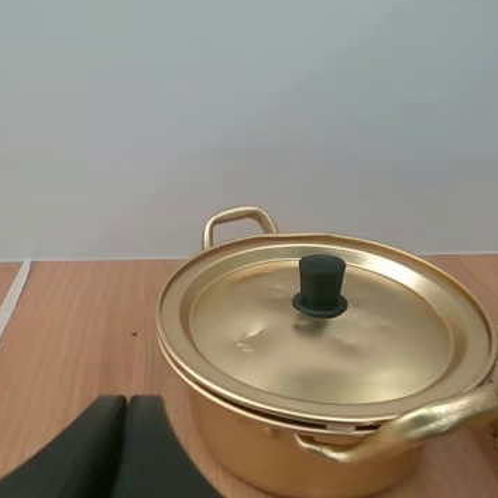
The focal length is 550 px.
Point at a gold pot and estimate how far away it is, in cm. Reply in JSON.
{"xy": [329, 353], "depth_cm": 25.7}
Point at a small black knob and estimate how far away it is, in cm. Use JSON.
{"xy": [320, 298], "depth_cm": 27.6}
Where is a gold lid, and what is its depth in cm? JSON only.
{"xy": [411, 343], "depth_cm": 26.2}
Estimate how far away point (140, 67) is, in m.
0.42
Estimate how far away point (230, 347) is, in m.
0.27
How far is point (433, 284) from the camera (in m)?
0.31
